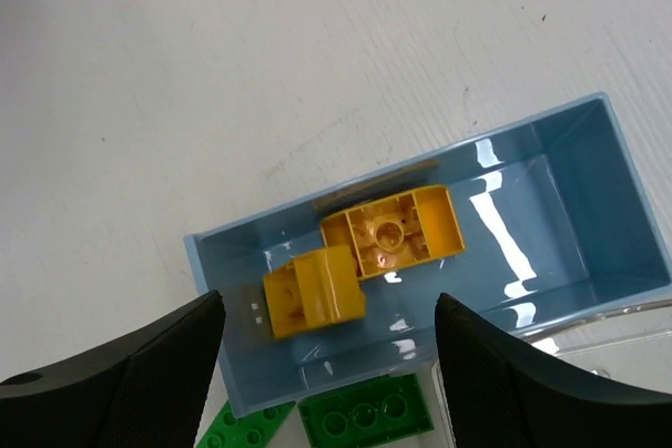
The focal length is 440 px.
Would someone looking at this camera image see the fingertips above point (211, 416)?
yes
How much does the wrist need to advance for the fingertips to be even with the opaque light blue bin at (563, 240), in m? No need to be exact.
approx. 0.06 meters
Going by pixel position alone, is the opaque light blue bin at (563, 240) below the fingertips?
no
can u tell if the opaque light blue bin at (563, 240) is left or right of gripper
right
